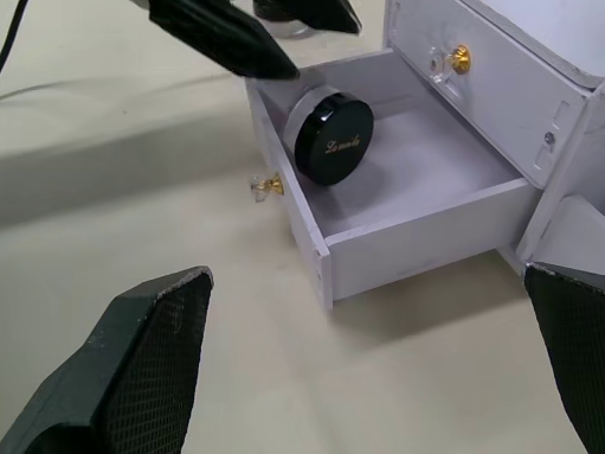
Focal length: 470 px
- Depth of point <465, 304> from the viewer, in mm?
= 251
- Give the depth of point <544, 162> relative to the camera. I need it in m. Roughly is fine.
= 0.21
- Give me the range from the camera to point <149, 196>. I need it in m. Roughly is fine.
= 0.32
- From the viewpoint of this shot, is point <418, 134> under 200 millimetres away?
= no
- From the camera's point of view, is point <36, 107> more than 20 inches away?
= no
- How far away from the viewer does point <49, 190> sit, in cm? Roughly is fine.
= 33
